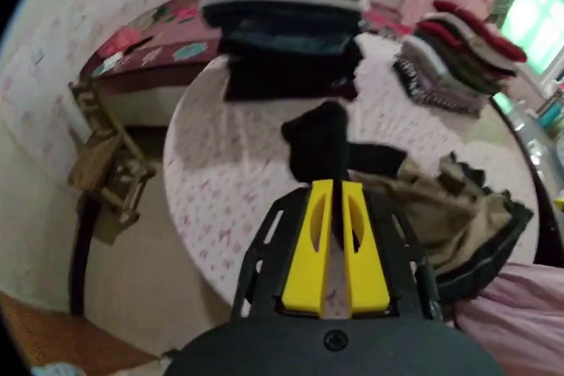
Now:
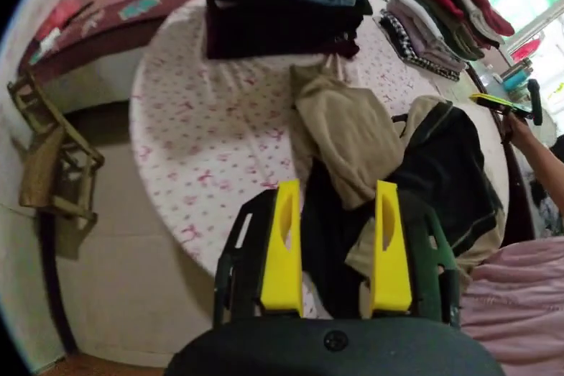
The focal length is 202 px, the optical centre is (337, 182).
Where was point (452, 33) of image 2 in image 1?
[459, 67]
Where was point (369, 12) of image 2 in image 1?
[361, 57]
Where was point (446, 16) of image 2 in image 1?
[449, 50]
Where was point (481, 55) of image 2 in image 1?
[499, 88]
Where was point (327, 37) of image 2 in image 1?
[327, 82]
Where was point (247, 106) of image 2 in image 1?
[248, 138]
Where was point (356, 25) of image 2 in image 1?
[353, 70]
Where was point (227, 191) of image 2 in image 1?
[216, 198]
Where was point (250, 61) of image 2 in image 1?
[260, 104]
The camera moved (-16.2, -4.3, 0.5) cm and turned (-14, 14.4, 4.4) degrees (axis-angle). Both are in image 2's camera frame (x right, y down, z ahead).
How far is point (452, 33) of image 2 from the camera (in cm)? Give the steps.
In image 1: (459, 67)
Lens distortion: too large to triangulate
Depth ≈ 51.3 cm
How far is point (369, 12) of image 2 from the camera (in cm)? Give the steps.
In image 1: (361, 57)
Lens distortion: too large to triangulate
Depth ≈ 41.1 cm
